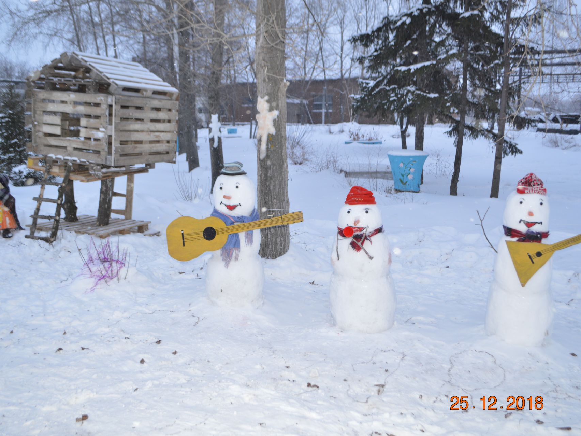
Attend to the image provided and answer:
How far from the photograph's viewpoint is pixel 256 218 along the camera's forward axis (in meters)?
4.39

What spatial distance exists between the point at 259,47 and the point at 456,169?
7.17 meters

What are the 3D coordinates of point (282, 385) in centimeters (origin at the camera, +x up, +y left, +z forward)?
(-121, 6, 322)

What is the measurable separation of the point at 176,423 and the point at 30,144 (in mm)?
5648

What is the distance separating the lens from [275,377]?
3.31 m

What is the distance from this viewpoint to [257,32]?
213 inches

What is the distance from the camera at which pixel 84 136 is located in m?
6.06

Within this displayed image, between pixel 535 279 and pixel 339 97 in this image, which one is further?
pixel 339 97

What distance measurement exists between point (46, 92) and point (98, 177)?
137 cm

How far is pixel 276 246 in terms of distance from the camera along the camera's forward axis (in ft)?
19.4

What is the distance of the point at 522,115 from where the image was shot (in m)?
11.1

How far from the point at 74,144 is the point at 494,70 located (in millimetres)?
8643

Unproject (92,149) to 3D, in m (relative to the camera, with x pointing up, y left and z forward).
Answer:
(0.93, 2.70, 6.02)

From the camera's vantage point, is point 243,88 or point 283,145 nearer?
point 283,145

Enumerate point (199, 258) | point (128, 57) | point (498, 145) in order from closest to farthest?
point (199, 258)
point (498, 145)
point (128, 57)

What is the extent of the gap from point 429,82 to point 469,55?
3.44ft

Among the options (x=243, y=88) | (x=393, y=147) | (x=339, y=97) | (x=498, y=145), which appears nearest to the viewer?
(x=498, y=145)

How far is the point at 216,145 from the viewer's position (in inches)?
465

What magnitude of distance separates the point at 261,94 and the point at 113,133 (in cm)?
202

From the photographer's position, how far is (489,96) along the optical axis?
1033 cm

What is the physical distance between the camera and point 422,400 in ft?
10.1

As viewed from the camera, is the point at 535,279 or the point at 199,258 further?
the point at 199,258

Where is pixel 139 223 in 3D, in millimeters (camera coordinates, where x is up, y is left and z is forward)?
(-83, 2456, 7191)
